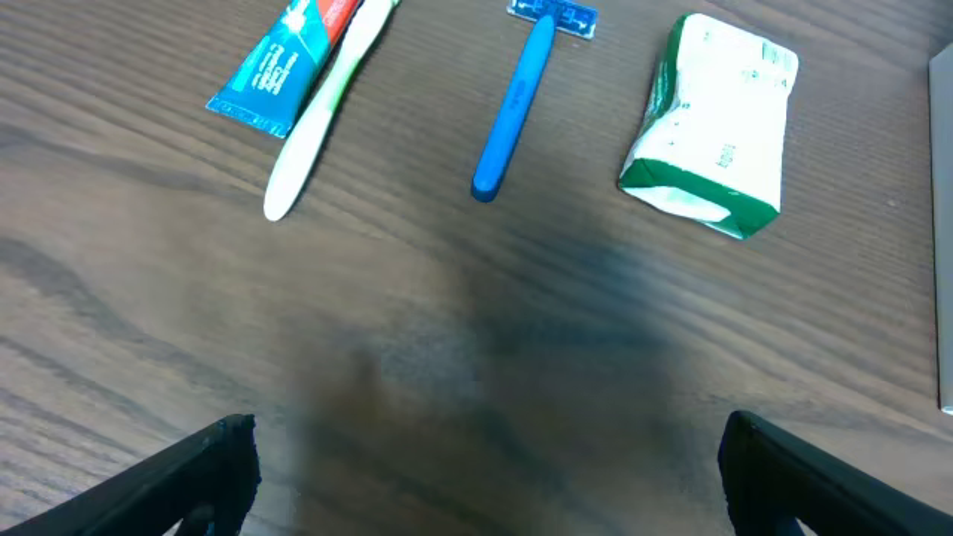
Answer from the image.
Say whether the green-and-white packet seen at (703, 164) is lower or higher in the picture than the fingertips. higher
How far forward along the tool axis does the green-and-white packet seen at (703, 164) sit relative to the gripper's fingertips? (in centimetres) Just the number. 10.2
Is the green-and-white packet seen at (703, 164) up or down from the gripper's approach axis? up
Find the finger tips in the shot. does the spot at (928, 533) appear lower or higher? lower
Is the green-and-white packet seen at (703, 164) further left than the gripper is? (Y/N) N
